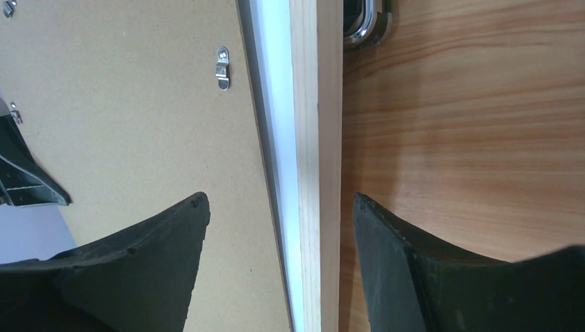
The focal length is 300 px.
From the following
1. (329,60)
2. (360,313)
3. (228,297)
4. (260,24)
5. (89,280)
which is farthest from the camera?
(228,297)

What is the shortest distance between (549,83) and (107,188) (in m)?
0.326

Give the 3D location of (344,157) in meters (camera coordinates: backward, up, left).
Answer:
(-0.203, 0.006, -0.036)

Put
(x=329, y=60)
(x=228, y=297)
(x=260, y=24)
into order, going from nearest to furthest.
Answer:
(x=329, y=60)
(x=260, y=24)
(x=228, y=297)

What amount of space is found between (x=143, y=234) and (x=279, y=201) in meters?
0.100

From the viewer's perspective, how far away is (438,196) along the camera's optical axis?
0.168m

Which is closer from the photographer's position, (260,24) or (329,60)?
(329,60)

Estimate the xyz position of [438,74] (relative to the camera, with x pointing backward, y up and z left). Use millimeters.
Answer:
(-155, 47, -76)

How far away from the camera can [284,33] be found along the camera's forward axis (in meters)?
0.143

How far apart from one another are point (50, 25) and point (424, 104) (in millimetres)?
280

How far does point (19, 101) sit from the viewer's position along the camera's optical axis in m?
0.303

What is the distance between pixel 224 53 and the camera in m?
0.165

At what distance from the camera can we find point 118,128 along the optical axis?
238 mm

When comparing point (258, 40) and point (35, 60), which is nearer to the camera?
point (258, 40)

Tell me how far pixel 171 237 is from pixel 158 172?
0.138 meters

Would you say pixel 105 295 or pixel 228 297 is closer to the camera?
pixel 105 295

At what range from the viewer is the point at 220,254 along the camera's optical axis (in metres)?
0.226

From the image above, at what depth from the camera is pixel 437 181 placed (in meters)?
0.166

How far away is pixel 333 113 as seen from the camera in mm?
140

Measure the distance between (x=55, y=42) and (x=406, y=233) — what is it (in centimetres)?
29.3

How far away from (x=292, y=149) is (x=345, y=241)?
94 millimetres

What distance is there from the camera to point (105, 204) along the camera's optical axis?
0.953 feet

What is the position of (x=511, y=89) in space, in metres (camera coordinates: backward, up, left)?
(-0.136, 0.035, -0.101)
